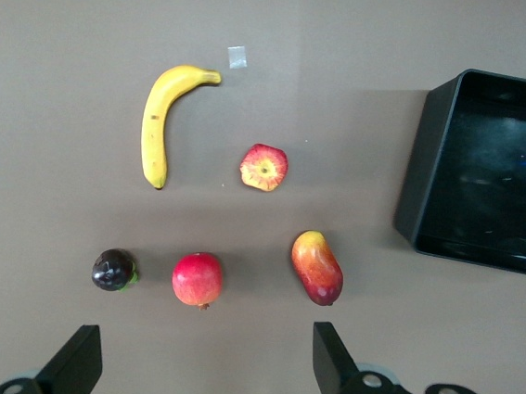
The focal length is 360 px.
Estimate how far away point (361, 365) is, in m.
0.624
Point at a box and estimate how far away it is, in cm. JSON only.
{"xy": [461, 210], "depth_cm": 57.0}
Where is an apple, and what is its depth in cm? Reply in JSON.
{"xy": [264, 164], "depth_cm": 49.2}
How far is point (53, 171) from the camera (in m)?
0.552
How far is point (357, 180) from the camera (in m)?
0.560
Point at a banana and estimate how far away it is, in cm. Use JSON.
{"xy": [180, 80], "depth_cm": 50.0}
